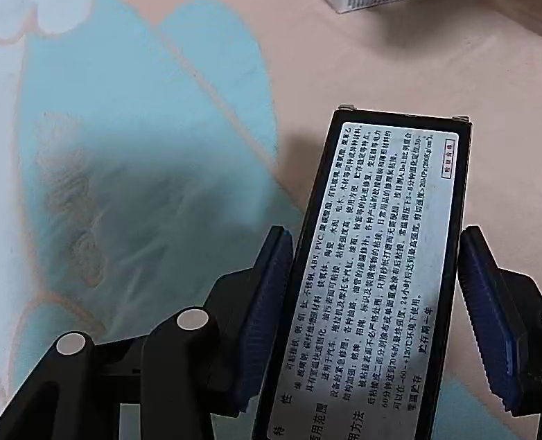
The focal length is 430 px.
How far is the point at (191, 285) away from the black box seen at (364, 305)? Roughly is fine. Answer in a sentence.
They're about 74 millimeters apart.
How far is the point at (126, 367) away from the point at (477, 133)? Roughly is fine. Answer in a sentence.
They're about 177 millimeters apart.
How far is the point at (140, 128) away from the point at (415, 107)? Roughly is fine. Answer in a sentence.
They're about 131 millimeters apart.
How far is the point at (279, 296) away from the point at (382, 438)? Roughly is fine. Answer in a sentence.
They're about 44 millimeters apart.
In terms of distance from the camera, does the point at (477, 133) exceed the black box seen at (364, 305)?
Yes
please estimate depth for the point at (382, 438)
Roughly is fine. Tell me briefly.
88 millimeters, roughly.
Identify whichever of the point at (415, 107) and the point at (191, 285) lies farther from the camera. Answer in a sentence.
That would be the point at (415, 107).
